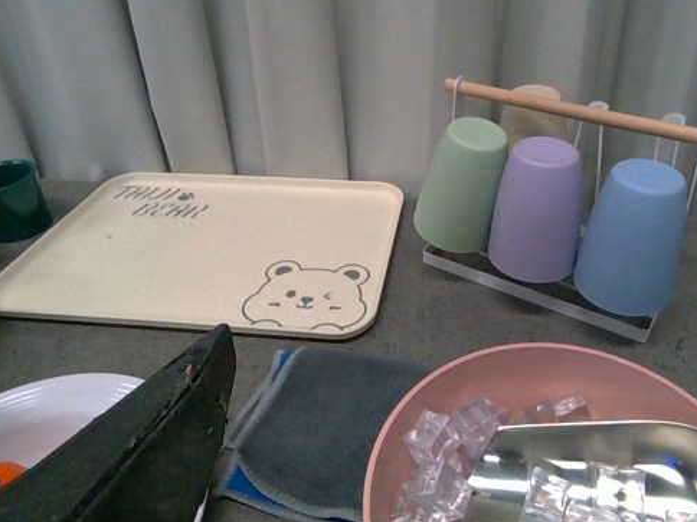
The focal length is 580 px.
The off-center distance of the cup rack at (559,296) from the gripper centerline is 12.7 centimeters right.
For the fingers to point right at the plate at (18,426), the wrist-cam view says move down.
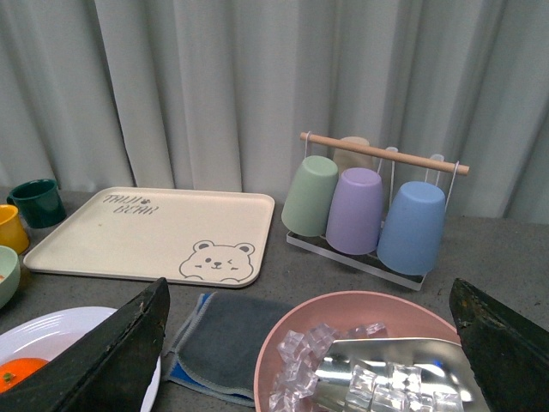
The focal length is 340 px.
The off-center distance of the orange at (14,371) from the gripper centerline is 27.0 centimeters left.
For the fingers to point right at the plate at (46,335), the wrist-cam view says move down.
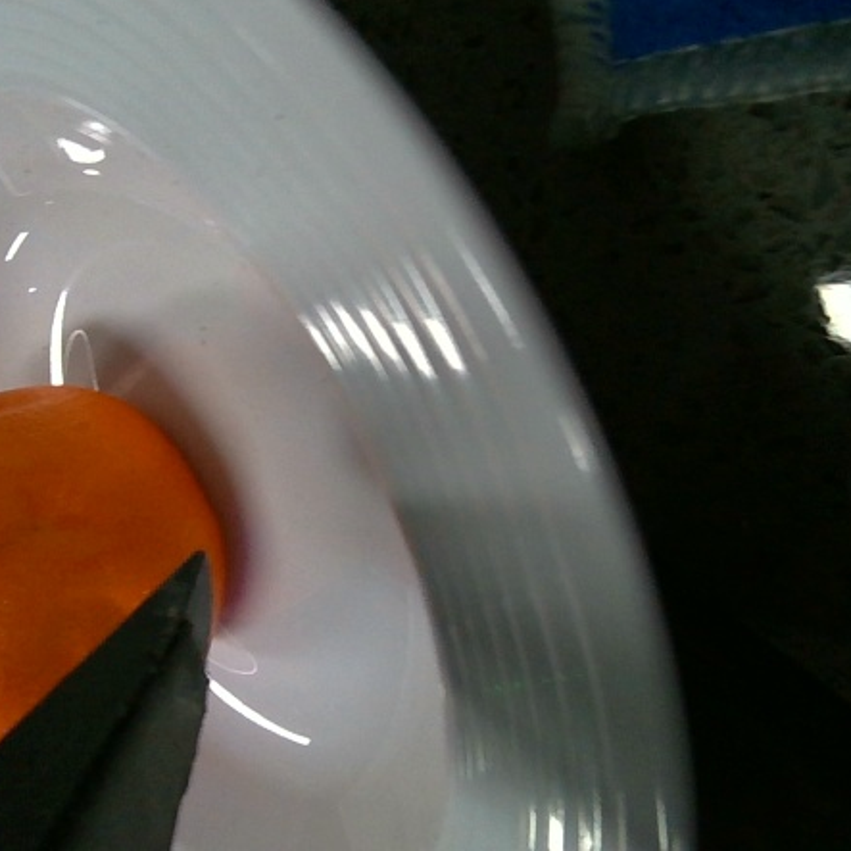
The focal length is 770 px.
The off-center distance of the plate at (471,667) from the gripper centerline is 0.6 centimeters right.
